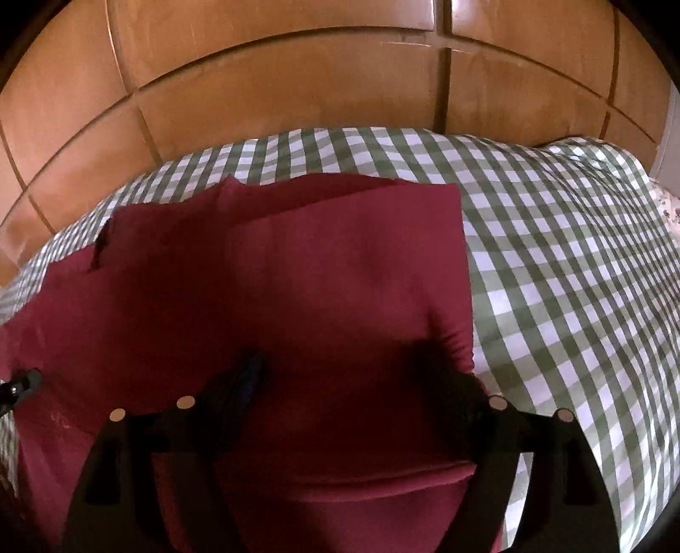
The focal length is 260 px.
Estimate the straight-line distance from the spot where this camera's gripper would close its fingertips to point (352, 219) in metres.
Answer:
0.071

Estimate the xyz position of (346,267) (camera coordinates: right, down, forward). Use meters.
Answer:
(0.002, -0.009, 0.120)

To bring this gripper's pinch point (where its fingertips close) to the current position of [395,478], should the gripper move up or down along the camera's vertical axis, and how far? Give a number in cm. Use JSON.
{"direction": "down", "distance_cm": 2.7}

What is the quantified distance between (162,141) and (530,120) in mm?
545

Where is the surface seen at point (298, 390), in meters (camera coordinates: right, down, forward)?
(-0.017, 0.041, 0.098)

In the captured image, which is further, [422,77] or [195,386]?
[422,77]

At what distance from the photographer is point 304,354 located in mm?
107

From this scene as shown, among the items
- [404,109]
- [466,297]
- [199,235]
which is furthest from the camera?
[404,109]

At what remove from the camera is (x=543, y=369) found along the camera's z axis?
103mm

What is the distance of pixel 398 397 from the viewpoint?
0.094 meters

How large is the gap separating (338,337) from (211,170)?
0.240 m

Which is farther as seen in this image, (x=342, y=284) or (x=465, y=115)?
(x=465, y=115)

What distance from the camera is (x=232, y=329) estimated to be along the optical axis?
0.113 metres

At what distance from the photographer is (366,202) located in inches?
5.32

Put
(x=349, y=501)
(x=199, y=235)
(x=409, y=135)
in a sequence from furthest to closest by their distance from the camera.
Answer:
1. (x=409, y=135)
2. (x=199, y=235)
3. (x=349, y=501)

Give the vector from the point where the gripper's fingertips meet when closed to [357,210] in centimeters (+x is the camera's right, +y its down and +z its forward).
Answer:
(0.7, -7.6, 0.4)

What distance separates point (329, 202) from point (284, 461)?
0.123 meters

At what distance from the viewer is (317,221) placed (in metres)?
0.131

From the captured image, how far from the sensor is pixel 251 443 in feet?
0.266

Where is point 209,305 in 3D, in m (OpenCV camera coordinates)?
(-0.066, 0.009, 0.120)

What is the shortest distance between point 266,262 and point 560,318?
17.7 cm

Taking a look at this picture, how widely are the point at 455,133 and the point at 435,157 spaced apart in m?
0.155

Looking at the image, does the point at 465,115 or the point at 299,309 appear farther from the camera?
the point at 465,115

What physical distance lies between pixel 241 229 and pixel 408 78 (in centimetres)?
28.3

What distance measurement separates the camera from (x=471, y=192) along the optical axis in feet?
0.609

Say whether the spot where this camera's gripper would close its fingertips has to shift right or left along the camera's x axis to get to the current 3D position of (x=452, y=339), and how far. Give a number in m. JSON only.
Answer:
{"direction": "right", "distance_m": 0.048}

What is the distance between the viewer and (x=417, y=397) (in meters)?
0.093
